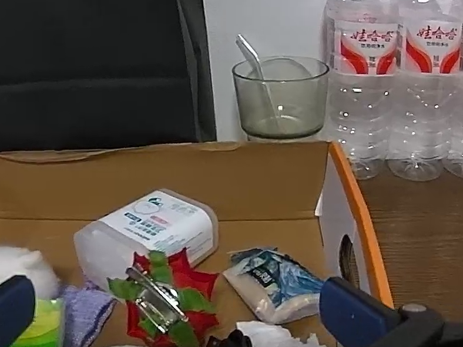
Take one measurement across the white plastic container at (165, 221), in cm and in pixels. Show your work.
Physical span ≈ 10.0 cm
Opposite edges: (77, 255), (216, 216)
Span in pixels = √((216 − 77)² + (255 − 216)²) = 144 px
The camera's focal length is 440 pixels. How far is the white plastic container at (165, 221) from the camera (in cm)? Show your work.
Depth = focal length × physical span ÷ span in pixels = 440 × 10.0 ÷ 144 = 30.6 cm
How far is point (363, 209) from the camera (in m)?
0.23
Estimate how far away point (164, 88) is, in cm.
31.8
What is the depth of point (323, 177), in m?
0.33
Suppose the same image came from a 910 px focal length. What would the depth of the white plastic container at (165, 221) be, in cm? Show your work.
Depth = focal length × physical span ÷ span in pixels = 910 × 10.0 ÷ 144 = 63.2 cm
